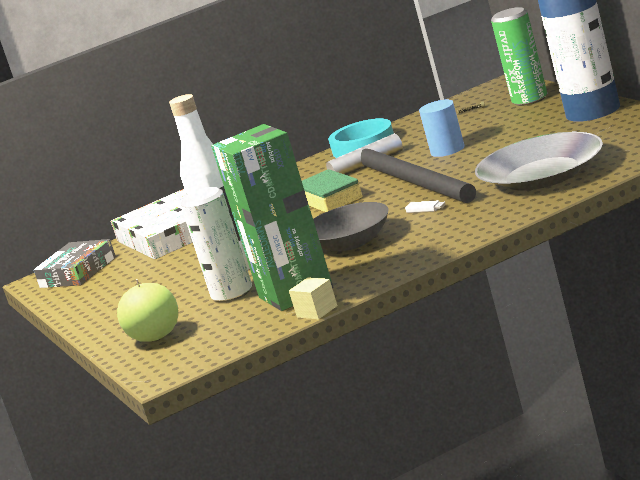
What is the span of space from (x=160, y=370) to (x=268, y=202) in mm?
229

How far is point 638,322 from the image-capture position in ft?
8.709

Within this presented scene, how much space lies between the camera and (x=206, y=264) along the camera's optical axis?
211.4 cm

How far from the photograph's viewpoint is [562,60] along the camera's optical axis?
7.764 ft

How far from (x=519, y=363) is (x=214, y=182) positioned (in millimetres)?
1389

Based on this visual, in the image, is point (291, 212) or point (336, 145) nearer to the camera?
point (291, 212)

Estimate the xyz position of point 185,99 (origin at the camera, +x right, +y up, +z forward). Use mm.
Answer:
(-165, 173, 2152)

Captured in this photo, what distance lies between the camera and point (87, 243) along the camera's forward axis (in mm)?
2403

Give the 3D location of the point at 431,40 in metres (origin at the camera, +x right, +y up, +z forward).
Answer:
(0.375, 0.671, 5.891)

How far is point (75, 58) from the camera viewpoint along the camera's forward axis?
8.924 ft

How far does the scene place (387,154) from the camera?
2.472 metres

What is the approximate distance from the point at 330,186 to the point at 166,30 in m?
0.568

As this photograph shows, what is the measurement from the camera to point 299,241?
6.705ft

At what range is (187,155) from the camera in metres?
2.168

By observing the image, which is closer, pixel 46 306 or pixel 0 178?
pixel 46 306

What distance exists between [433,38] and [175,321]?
395.6 centimetres

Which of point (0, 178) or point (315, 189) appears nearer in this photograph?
point (315, 189)
